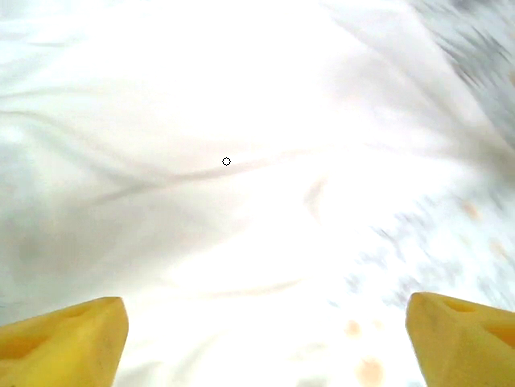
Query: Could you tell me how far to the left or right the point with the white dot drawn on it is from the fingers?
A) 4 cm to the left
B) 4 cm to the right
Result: A)
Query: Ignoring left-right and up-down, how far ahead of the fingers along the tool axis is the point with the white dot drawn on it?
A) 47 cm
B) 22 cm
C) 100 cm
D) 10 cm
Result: B)
